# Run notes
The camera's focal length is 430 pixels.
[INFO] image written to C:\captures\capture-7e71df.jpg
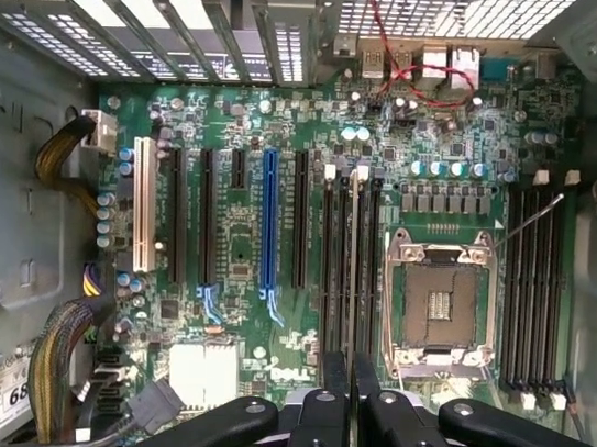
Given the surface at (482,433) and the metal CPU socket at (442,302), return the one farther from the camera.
the metal CPU socket at (442,302)
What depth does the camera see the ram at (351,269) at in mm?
285 millimeters
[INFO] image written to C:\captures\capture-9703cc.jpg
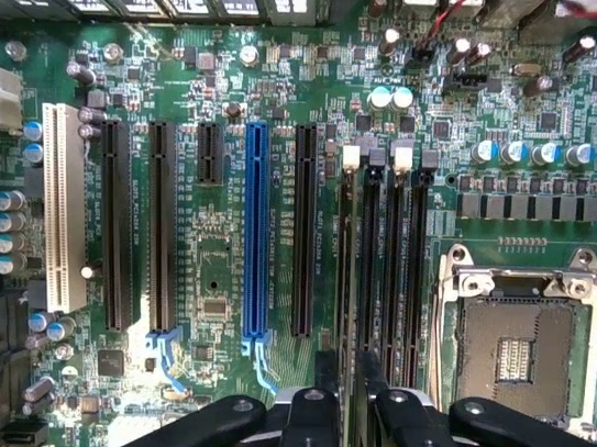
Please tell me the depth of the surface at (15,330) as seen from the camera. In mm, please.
183 millimeters
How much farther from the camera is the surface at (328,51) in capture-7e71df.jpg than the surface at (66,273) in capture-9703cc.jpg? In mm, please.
91 millimeters
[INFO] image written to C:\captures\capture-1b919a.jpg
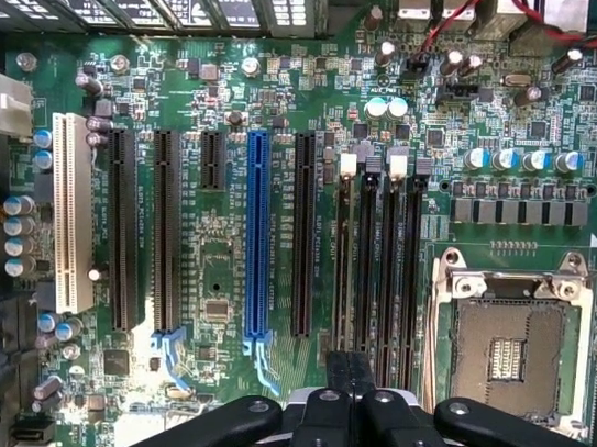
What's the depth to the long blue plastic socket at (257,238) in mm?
192 millimeters
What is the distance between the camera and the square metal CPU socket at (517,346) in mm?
192 millimeters
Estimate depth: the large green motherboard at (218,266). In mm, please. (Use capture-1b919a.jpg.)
197 millimeters
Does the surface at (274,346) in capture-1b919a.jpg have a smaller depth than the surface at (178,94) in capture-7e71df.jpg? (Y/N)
Y
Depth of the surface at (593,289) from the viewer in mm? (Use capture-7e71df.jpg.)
269 millimeters
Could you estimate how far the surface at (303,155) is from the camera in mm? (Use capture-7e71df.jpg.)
279 millimeters
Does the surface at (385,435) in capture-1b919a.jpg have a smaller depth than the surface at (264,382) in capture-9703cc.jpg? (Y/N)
Y
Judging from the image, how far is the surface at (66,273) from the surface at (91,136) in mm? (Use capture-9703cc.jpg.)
57 millimeters
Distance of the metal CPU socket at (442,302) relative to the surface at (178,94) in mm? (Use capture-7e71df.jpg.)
222 millimeters
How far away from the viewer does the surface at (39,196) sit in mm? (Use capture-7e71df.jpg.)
241 millimeters
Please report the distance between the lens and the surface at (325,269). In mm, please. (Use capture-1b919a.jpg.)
195 millimeters
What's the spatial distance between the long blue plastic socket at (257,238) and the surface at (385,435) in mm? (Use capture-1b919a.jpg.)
115 millimeters
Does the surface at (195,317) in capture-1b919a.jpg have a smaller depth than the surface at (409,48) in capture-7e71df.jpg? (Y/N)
Y
